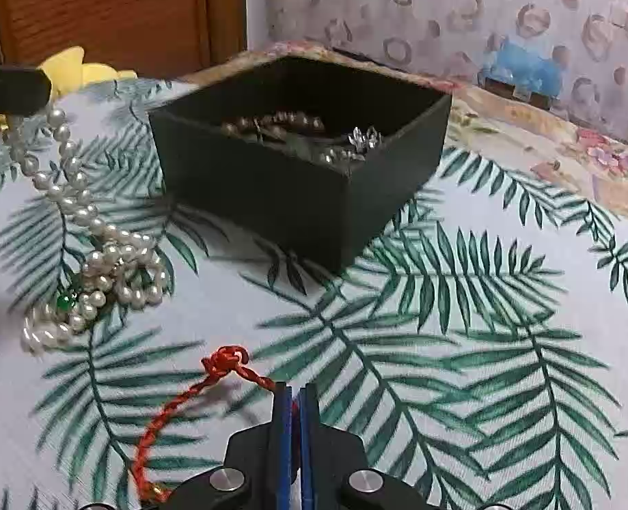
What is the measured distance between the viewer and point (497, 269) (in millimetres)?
206

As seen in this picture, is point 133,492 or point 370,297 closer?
point 133,492

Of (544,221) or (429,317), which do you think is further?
(544,221)

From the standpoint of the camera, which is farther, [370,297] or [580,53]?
[580,53]

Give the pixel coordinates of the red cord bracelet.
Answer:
(188,400)

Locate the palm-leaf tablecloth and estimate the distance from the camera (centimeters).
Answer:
(503, 325), 17.9 centimeters

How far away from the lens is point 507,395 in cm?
15.2

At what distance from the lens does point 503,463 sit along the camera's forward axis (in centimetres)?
13.1

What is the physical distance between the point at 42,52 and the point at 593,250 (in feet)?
3.707

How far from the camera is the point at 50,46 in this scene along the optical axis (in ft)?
2.652

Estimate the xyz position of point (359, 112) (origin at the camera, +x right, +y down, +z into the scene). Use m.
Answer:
(0.032, -0.098, 0.279)

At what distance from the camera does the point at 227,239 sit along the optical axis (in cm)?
21.9

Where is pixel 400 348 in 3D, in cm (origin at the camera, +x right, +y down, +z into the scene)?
(3.6, 3.8, 17.0)

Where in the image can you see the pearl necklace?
(79, 216)

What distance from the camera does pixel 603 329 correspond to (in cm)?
17.7

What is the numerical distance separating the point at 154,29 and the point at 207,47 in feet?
0.840

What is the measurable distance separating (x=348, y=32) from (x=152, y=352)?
7.228 feet

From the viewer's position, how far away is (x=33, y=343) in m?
0.165

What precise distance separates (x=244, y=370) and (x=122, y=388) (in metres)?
0.054

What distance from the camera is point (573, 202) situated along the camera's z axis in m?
0.259
